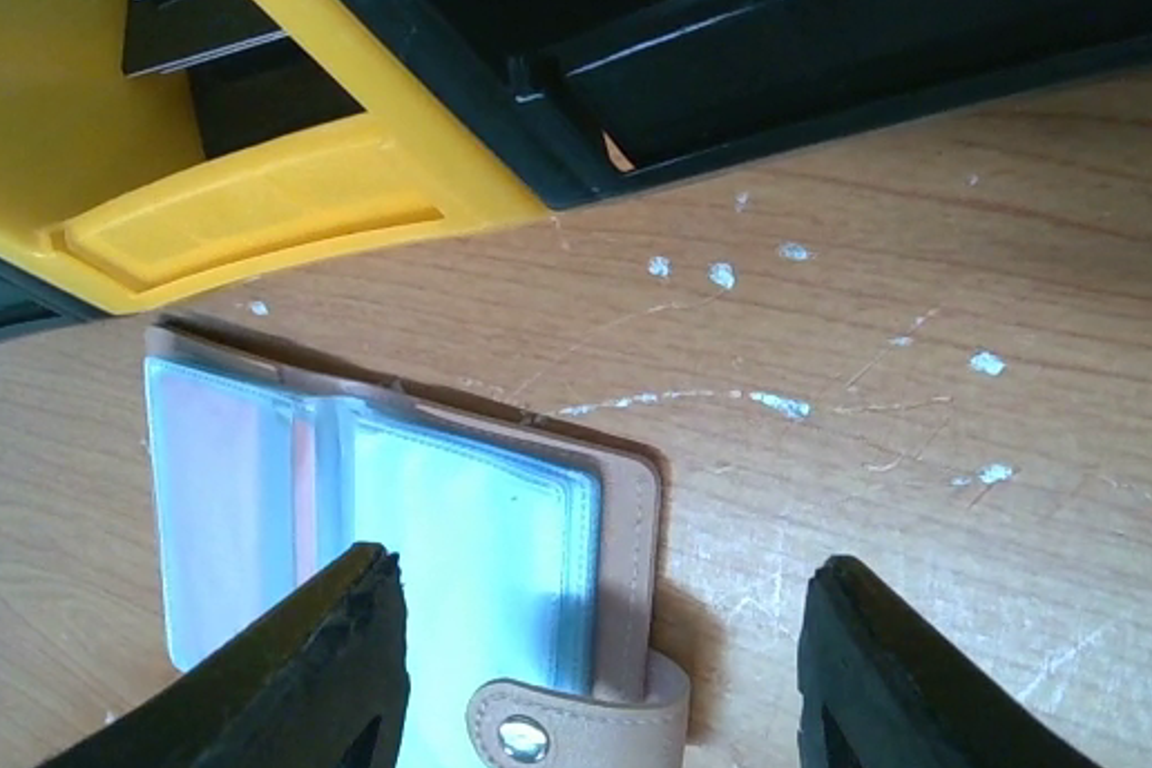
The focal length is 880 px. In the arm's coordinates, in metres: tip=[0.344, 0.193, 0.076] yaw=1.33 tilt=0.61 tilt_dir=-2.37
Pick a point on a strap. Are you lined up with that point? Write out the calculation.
Strap: pixel (597, 751)
Going straight down, the gripper lands at: (808, 419)
Gap right in the picture ≈ -0.031 m
Gap up in the picture ≈ -0.062 m
Picture right, in the arm's axes = (cos(yaw), sin(yaw)) = (cos(1.33), sin(1.33)) = (0.238, 0.971)
Picture up, in the arm's axes = (-sin(yaw), cos(yaw)) = (-0.971, 0.238)
Move = gap right × picture right + gap up × picture up = -0.031 × (0.238, 0.971) + (-0.062) × (-0.971, 0.238) = (0.053, -0.045) m
New position = tip + move = (0.344, 0.193) + (0.053, -0.045) = (0.397, 0.148) m
Distance to move = √(0.053² + (-0.045)²) = 0.070 m
Lined up (within 0.02 m)? 0.070 ≥ 0.02, so no
